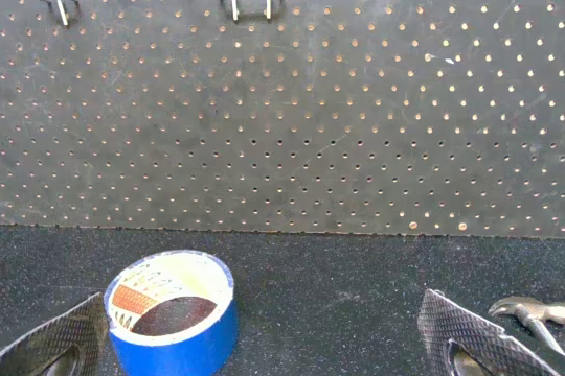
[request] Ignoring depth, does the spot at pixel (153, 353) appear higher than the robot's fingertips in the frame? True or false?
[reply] false
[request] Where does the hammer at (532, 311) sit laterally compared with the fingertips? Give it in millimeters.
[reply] right 207mm
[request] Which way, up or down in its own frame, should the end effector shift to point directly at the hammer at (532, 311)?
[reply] down
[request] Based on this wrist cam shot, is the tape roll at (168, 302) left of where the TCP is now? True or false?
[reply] true
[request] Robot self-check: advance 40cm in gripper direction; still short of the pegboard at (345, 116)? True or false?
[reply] false
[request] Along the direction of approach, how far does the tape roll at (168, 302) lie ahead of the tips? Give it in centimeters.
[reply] approx. 14.1cm
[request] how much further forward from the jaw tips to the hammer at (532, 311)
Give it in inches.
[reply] approx. 4.7in
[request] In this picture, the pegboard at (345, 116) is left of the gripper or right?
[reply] right
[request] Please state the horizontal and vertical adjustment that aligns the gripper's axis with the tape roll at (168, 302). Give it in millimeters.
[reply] left 85mm and down 152mm
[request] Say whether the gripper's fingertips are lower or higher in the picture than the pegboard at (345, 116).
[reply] lower
